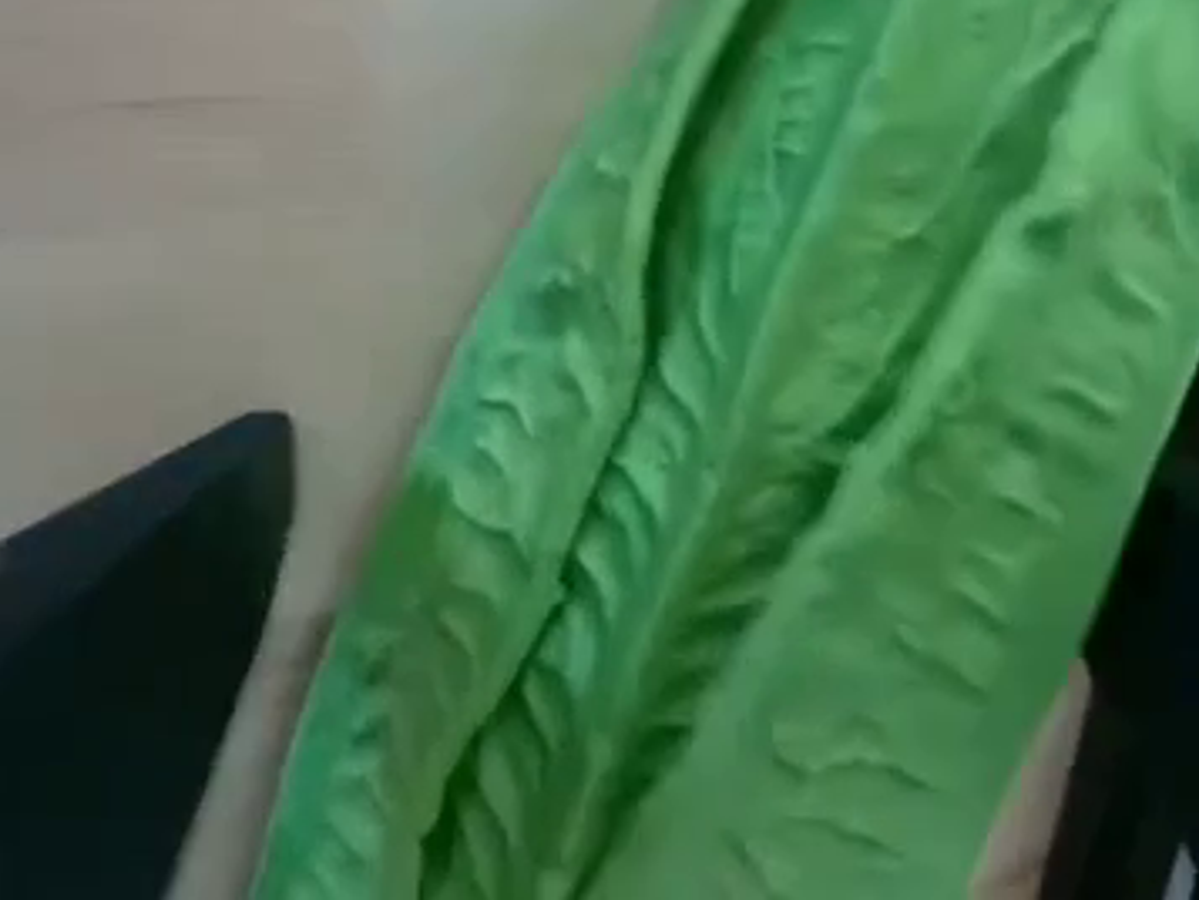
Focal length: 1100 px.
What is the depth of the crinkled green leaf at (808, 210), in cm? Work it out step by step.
Real size ~ 5.4 cm
Endpoints: (608, 94), (1175, 422)
Size in pixels = sqrt((1175 - 608)**2 + (422 - 94)**2) = 655 px
Distance = focal length * real size / size in pixels = 1100 * 5.4 / 655 = 9.1 cm
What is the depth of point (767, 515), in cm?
9.8
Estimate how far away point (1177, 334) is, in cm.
8.8
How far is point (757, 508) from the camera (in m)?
0.098
